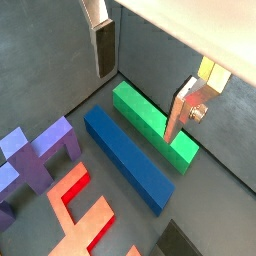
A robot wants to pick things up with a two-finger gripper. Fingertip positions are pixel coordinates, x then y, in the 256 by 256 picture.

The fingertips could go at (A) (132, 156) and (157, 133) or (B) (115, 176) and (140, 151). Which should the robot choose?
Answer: B

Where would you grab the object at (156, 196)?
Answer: [[113, 181], [142, 147]]

